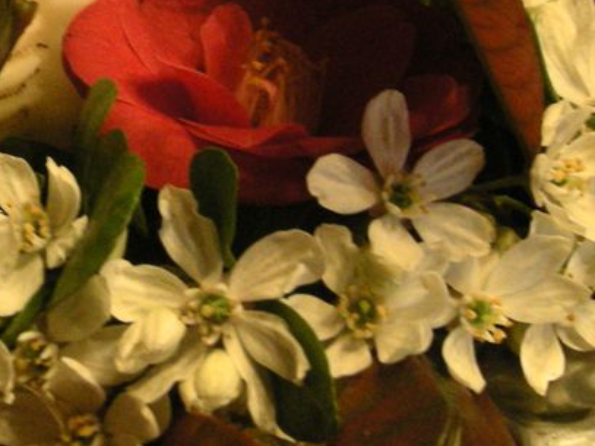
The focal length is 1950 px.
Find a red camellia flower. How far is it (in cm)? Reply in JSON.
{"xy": [265, 66], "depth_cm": 34.2}
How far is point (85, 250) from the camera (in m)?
0.30
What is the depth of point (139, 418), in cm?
29.9
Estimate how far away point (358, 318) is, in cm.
30.9
